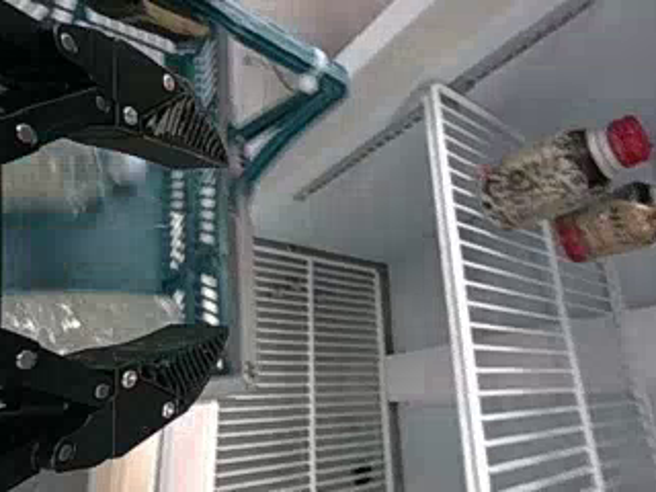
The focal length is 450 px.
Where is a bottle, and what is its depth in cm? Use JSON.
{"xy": [611, 228], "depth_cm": 43.3}
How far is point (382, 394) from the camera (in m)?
0.821
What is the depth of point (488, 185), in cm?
38.6
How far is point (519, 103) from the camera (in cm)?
45.4
